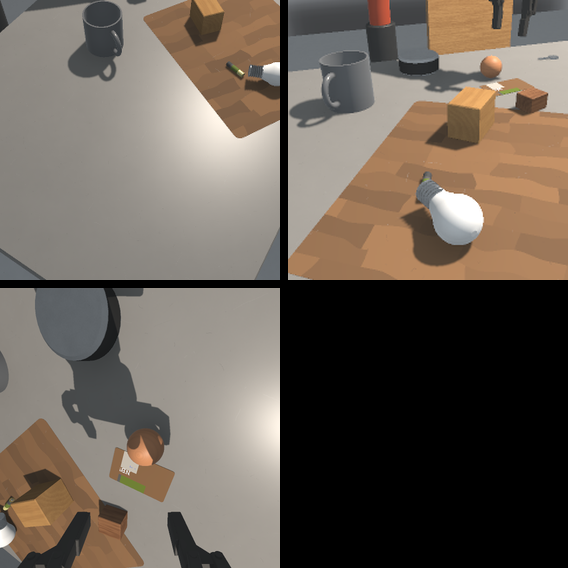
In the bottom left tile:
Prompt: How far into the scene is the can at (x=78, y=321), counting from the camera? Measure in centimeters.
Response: 16.9

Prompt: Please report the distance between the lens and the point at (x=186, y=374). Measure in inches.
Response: 7.3

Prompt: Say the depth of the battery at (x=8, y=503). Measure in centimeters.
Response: 37.7

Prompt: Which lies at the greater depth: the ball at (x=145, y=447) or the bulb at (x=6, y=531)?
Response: bulb

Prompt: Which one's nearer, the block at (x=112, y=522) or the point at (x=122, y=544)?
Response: block at (x=112, y=522)

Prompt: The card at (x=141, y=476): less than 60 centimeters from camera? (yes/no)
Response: yes

